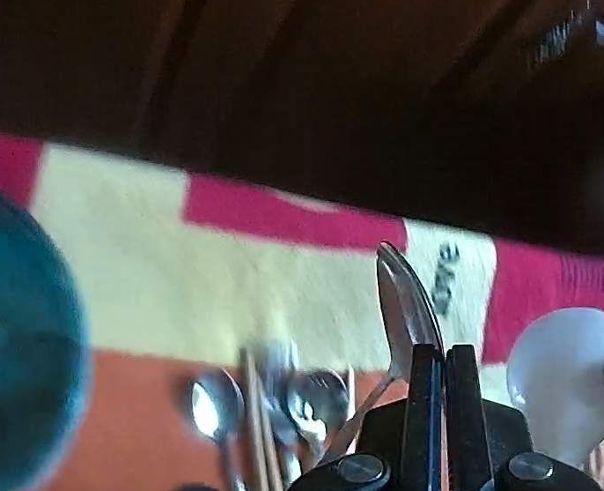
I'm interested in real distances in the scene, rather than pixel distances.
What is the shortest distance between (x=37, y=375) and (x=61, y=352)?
0.015 meters

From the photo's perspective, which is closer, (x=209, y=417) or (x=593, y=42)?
(x=209, y=417)

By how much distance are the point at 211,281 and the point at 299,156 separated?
1.888 feet

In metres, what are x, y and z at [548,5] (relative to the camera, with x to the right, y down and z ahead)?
(0.326, -0.336, 0.642)

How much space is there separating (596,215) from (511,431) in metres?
1.041

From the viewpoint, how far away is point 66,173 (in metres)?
0.305

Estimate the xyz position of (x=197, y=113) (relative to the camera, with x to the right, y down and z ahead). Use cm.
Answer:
(-16.4, -19.5, 79.9)

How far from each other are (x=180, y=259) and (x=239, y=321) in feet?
0.181

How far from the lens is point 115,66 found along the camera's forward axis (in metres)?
0.712

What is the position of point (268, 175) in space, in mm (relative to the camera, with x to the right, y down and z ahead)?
(-58, -118, 927)

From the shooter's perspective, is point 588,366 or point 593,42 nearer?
point 588,366

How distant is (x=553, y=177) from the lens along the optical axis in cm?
95.8

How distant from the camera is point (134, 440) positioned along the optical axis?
0.961ft

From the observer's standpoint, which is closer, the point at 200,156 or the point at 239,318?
the point at 239,318

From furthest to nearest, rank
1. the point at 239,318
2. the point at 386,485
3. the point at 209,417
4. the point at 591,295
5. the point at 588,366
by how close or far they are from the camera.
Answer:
the point at 591,295
the point at 239,318
the point at 209,417
the point at 588,366
the point at 386,485

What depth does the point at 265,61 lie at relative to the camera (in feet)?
2.381

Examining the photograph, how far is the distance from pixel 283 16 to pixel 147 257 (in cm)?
45.6

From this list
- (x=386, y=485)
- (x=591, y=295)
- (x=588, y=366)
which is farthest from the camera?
(x=591, y=295)

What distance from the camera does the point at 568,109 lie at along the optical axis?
810 mm

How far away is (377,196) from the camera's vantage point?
985 millimetres

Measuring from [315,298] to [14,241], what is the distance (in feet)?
0.690

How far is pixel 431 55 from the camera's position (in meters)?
0.723

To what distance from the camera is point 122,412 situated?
0.980 ft
